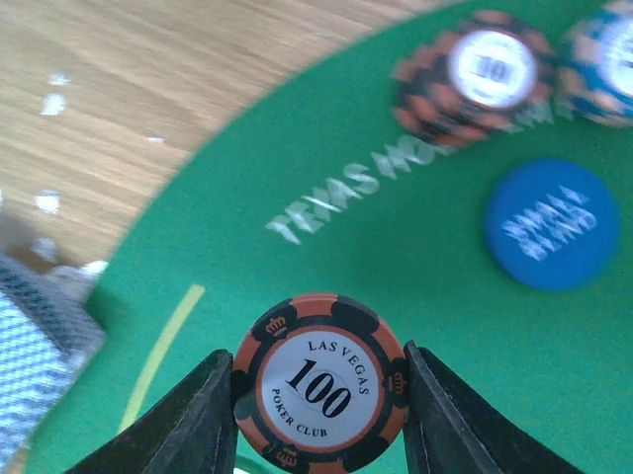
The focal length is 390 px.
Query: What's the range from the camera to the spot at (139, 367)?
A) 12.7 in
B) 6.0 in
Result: B
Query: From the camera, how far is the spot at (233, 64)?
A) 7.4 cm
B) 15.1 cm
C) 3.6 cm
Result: B
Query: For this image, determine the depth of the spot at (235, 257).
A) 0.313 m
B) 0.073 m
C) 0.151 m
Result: C
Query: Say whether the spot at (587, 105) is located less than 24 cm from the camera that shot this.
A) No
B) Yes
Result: B
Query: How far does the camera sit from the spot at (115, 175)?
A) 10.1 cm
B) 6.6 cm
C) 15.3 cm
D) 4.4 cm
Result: C
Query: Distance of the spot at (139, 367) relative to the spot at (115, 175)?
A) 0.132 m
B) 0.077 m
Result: B
